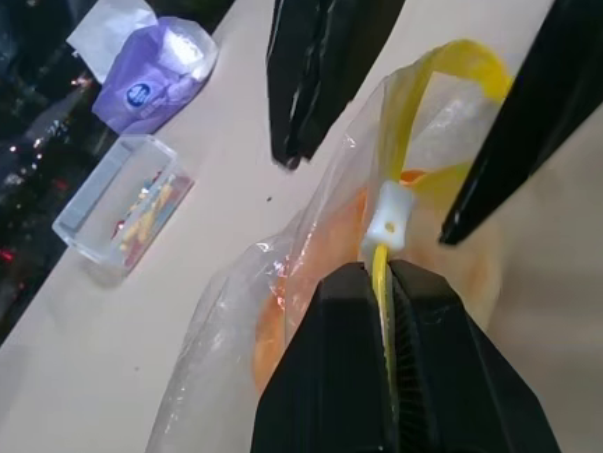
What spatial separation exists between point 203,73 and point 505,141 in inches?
19.78

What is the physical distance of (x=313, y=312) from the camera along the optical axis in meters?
0.08

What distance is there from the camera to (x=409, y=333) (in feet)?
0.24

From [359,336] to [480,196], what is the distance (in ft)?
0.10

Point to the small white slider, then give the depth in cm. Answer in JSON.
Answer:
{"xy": [391, 216], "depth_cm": 10.0}

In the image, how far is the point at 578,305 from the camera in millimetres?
153

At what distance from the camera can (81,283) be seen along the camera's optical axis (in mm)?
468

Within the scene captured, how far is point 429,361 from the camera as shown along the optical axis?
67 millimetres

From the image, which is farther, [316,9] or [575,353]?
[575,353]

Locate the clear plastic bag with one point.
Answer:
(296, 318)

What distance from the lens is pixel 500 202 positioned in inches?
3.23

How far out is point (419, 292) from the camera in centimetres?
8.2

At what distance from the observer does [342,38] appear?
0.293 feet

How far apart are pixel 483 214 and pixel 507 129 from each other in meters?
0.01

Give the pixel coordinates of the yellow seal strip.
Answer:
(443, 66)

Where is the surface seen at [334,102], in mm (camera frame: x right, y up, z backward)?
(6, 21, -93)

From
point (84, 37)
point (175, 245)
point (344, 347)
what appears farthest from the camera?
point (84, 37)

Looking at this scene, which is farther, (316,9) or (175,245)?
(175,245)

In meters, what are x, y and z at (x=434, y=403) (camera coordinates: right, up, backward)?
(0.015, -0.020, -0.063)

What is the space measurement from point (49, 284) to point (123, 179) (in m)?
0.14
